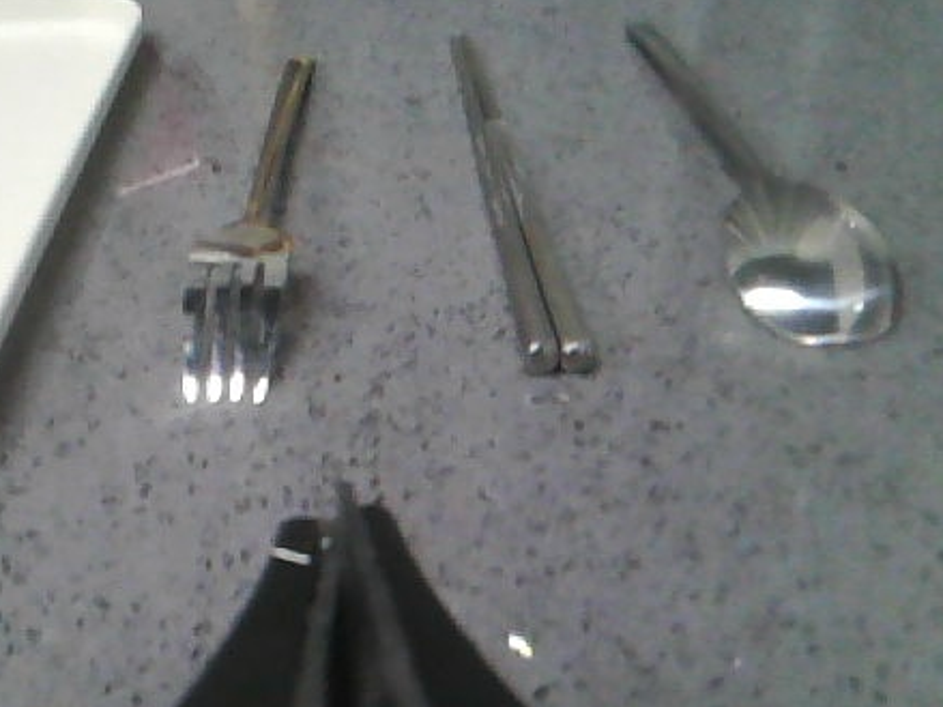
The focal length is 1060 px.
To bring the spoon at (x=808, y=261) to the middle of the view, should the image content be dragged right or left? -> left
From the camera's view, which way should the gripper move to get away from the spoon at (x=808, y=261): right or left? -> left
